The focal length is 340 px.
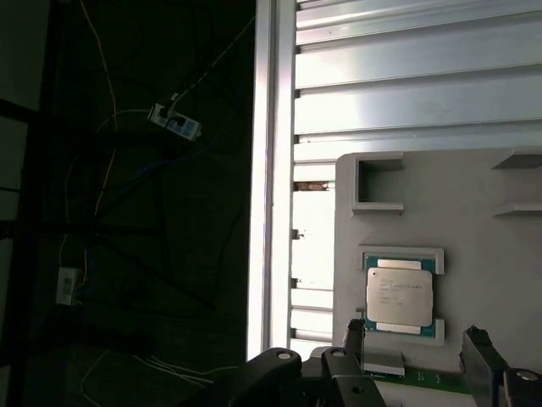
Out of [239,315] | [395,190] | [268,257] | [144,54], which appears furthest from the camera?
[144,54]

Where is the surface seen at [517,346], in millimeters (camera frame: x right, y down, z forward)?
(155, 85, 208)

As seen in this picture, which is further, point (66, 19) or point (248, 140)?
point (66, 19)

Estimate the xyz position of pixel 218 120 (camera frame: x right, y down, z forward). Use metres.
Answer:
(-0.187, -0.330, 1.244)

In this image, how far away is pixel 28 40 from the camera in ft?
4.521

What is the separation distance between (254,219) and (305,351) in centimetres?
11.0

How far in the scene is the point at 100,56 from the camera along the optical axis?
4.882ft

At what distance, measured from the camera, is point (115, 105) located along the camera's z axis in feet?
4.717

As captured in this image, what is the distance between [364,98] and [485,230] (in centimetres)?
12.7

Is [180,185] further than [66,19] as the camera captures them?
No

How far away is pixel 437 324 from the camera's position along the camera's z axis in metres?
0.218

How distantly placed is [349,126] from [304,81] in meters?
0.055

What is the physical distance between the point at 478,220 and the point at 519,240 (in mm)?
27

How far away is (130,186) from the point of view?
1375 millimetres

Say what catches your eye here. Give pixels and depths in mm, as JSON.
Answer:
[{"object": "cpu", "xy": [400, 294], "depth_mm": 229}]

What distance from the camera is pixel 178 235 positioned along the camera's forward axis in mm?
1268

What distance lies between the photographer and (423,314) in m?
0.221

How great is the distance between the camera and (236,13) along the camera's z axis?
1254 mm
